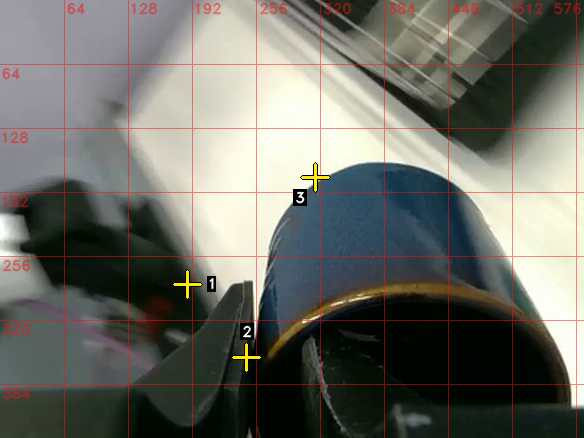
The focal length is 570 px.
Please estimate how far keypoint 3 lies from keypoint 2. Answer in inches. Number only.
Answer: 15.9
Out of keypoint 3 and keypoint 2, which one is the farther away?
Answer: keypoint 3
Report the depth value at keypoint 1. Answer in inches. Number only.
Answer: 21.2
